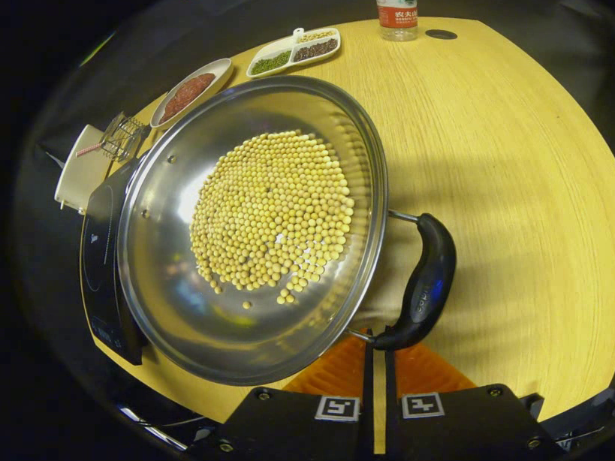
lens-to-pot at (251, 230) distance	21.3 cm
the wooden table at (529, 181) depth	14.1 cm
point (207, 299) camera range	21.5 cm
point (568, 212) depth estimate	11.8 cm
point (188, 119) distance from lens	21.3 cm
